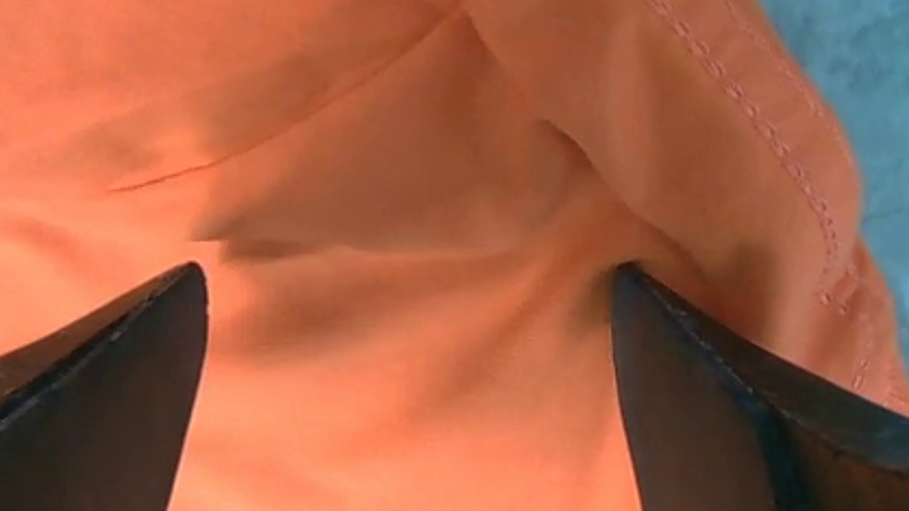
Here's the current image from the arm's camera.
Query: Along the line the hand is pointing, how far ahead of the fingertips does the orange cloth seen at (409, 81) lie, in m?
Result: Still 0.018 m.
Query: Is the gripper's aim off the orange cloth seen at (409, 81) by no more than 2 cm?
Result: no
